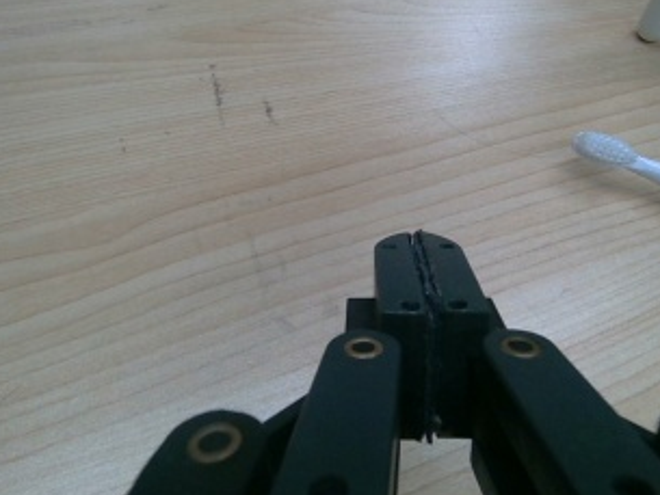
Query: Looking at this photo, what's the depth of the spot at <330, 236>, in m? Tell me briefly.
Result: 0.180 m or so.
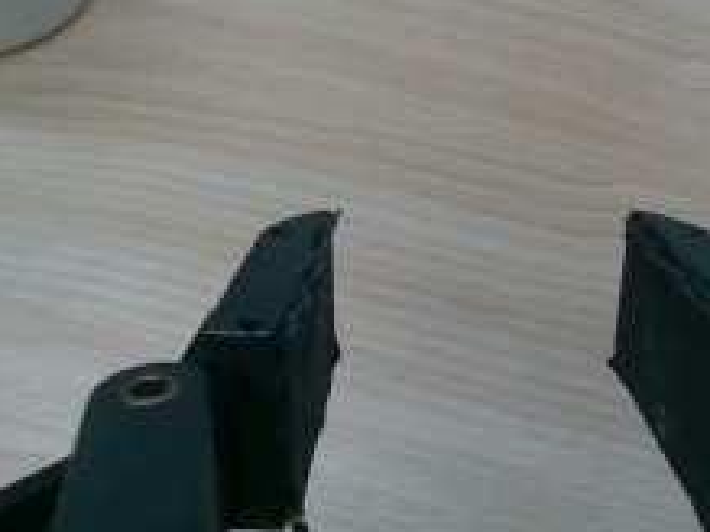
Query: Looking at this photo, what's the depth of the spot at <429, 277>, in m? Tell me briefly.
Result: 0.180 m or so.
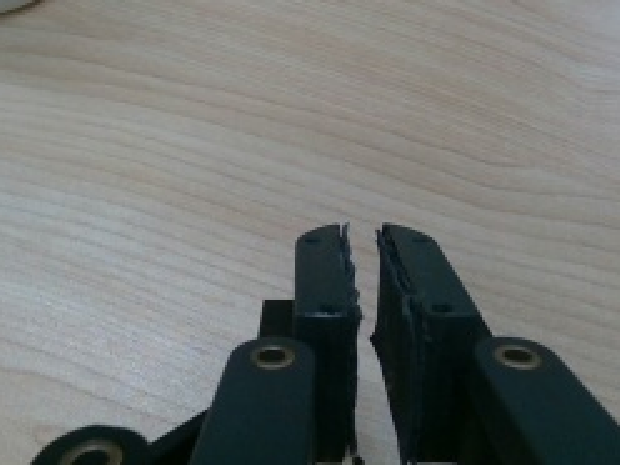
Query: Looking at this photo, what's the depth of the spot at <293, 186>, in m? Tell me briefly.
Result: 0.172 m or so.
